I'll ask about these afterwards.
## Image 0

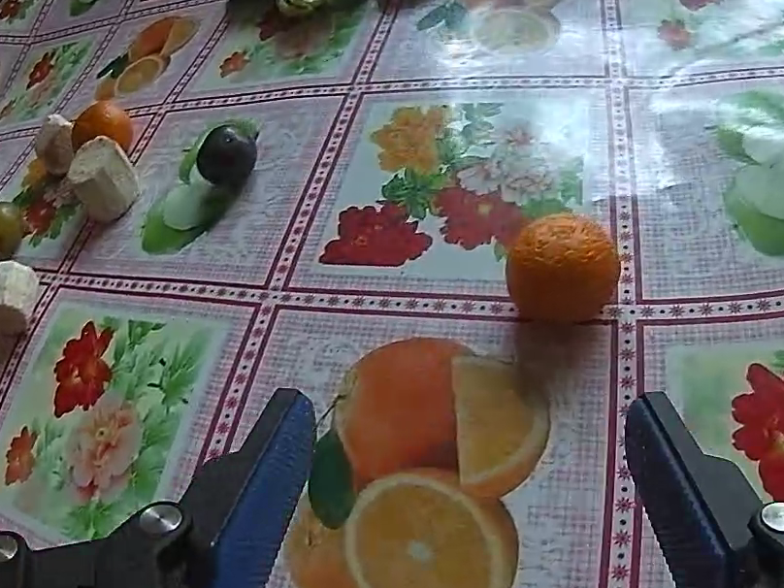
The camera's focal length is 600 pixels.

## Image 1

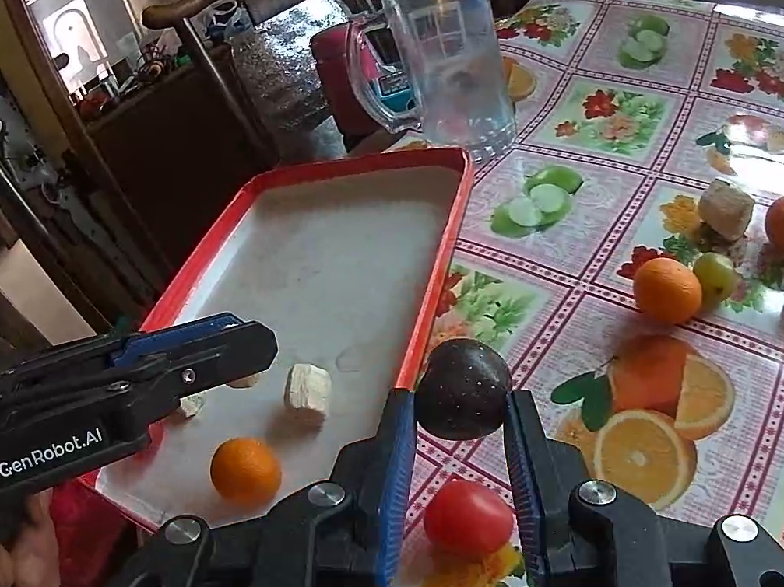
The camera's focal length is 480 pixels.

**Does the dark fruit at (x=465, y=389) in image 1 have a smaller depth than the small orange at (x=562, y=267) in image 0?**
yes

